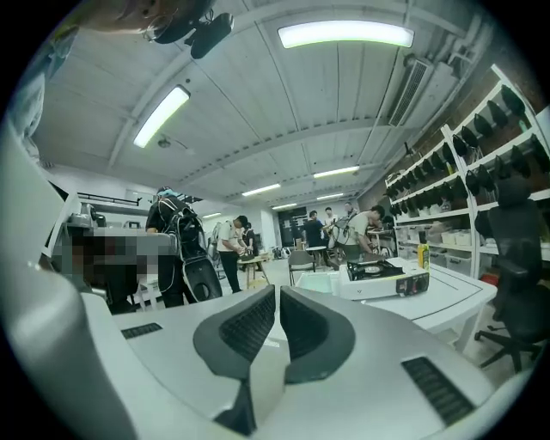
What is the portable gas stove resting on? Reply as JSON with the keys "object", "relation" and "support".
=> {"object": "portable gas stove", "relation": "on", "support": "white table"}
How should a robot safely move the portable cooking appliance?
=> Check it's off and cool, then lift it level by its body.
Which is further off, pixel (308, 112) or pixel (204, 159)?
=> pixel (204, 159)
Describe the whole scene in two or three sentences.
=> This is a wide, fisheye view of a busy workshop-like room, with a gripper's jaws in the foreground. Several people are standing or leaning over in the middle and back of the room, under long bright ceiling lights. Tall shelves holding many dark items and storage bins line the right-hand wall.
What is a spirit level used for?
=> Checking whether a surface is level or upright.
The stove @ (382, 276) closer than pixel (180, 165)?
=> yes
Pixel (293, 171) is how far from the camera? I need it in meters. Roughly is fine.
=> Around 3.9 metres.
